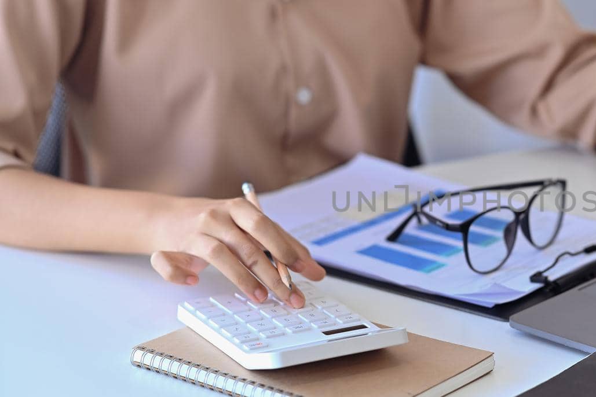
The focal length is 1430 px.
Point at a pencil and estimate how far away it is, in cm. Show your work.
Position in the image: (276, 263)
Opposite edges: (245, 182), (290, 290)
Apparent span = √((290 − 245)² + (290 − 182)²) = 117 px
Physical span ≈ 7.7 cm
Depth = focal length × physical span ÷ apparent span = 1430 × 7.7 ÷ 117 = 94.1 cm
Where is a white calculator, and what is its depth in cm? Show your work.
Position in the image: (285, 329)
Opposite edges: (177, 318), (407, 338)
Apparent span = √((407 − 177)² + (338 − 318)²) = 231 px
Physical span ≈ 13.6 cm
Depth = focal length × physical span ÷ apparent span = 1430 × 13.6 ÷ 231 = 84.2 cm
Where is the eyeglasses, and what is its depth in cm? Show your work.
Position in the image: (500, 222)
Opposite edges: (387, 239), (563, 211)
Apparent span = √((563 − 387)² + (239 − 211)²) = 178 px
Physical span ≈ 13.1 cm
Depth = focal length × physical span ÷ apparent span = 1430 × 13.1 ÷ 178 = 105.2 cm
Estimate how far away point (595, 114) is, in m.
1.28
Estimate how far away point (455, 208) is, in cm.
110.6
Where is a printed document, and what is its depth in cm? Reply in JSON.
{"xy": [424, 246], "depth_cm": 102.5}
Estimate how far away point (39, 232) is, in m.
1.00
